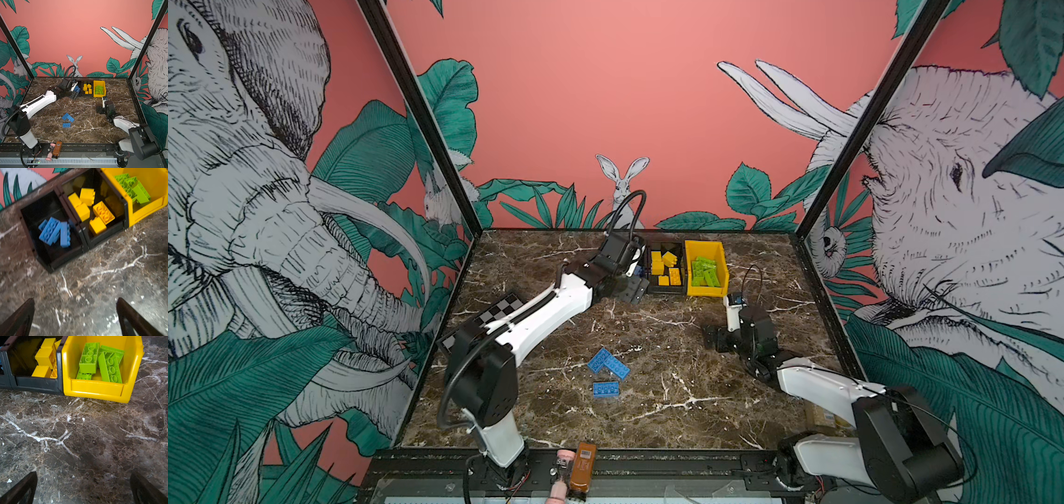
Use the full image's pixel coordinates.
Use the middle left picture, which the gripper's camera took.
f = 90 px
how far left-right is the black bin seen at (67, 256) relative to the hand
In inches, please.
left: 0.6 in

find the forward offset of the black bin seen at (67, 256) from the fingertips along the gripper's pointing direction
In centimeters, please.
14.6 cm

